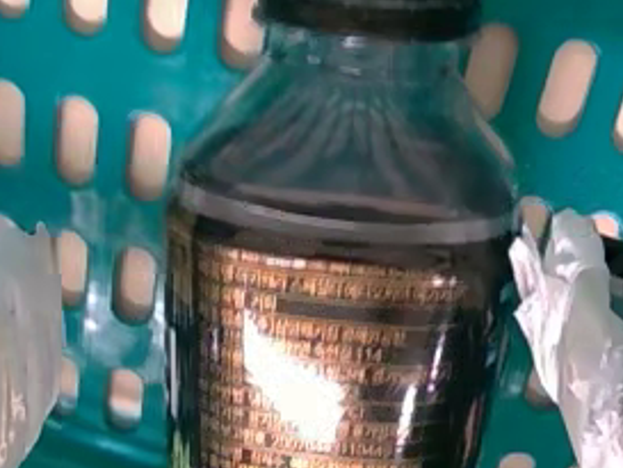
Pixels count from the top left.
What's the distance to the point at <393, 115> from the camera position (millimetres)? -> 153 millimeters
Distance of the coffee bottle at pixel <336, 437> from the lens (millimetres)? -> 158 millimeters
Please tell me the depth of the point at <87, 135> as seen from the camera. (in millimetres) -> 220 millimeters
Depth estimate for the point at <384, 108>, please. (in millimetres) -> 153 millimeters
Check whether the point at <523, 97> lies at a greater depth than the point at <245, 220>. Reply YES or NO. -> YES
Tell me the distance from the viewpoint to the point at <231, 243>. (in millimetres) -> 148 millimeters
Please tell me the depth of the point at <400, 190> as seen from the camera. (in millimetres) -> 147 millimeters
